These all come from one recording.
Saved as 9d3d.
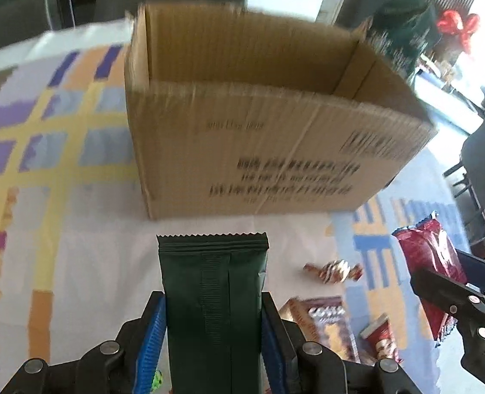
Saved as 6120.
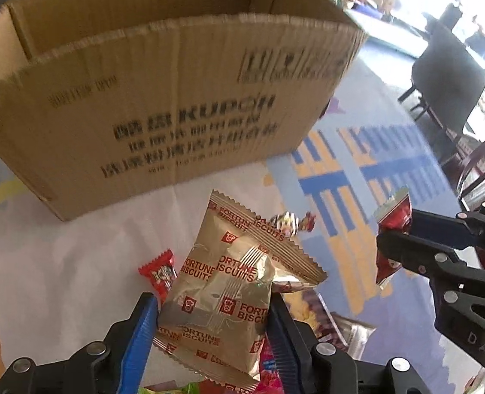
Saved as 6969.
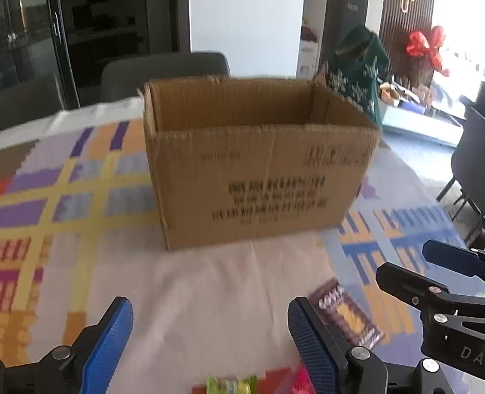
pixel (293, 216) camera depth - 29.4cm
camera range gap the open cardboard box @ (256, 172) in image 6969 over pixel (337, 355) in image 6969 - 16.5cm
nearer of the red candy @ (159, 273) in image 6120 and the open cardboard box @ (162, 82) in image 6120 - the open cardboard box
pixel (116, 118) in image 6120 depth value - 12.0cm
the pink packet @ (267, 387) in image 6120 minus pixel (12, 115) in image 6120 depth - 5.9cm
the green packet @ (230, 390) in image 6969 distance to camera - 17.0cm
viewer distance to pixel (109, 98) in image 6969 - 63.8cm
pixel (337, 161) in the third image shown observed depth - 25.0cm
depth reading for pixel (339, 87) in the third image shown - 41.5cm
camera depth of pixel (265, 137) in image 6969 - 21.1cm
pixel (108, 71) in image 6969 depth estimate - 61.5cm
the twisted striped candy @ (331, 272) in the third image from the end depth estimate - 22.9cm
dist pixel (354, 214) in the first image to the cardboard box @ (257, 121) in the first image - 20.2cm
